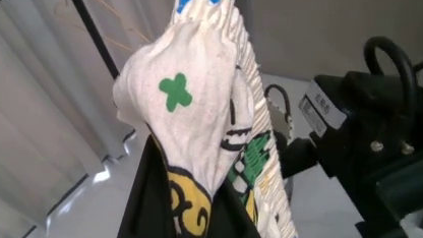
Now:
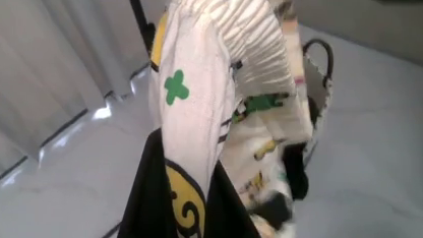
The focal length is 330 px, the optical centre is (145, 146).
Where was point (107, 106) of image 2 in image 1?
[105, 169]
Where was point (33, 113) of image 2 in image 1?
[37, 184]
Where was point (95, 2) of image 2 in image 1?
[83, 80]
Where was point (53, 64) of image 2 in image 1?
[52, 137]
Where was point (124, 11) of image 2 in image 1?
[110, 84]
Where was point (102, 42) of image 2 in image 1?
[93, 112]
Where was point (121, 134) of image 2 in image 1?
[121, 193]
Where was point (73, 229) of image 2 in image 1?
out of view
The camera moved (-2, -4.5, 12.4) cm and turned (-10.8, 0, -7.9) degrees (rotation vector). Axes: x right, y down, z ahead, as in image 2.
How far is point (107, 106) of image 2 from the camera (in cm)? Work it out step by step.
Match in image 1: (105, 169)
Lens distortion: small
Corrected for the turn = (105, 169) rotated by (10.8, 0, 7.9) degrees = (106, 101)
Disparity in y = 101 - 106 = -5 px, too small to triangulate
Depth ≈ 166.3 cm
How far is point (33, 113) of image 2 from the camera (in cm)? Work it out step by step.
Match in image 1: (37, 184)
Lens distortion: small
Corrected for the turn = (37, 184) rotated by (10.8, 0, 7.9) degrees = (37, 107)
Disparity in y = 107 - 113 = -6 px, too small to triangulate
Depth ≈ 153.0 cm
